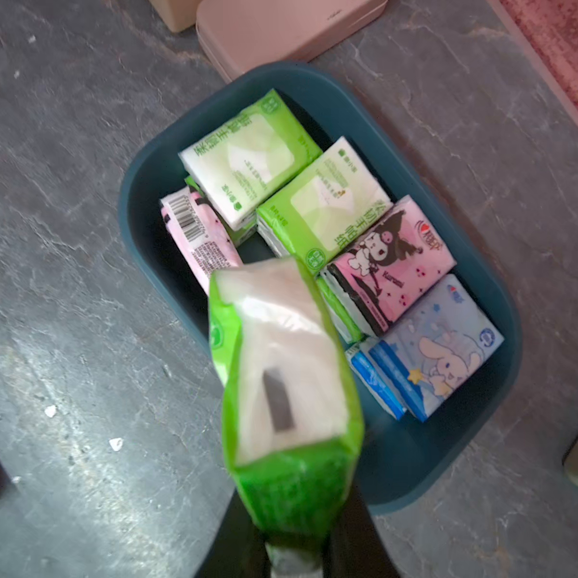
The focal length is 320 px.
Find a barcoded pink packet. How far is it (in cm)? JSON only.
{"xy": [192, 221], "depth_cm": 19.3}
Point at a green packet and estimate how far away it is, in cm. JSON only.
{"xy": [292, 406], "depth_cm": 6.0}
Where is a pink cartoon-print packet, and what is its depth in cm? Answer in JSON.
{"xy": [394, 261], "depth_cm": 20.5}
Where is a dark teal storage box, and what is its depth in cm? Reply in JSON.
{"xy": [411, 450], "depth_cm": 20.8}
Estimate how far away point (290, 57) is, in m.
0.250
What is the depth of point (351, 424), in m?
0.058
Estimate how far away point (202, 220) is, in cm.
19.4
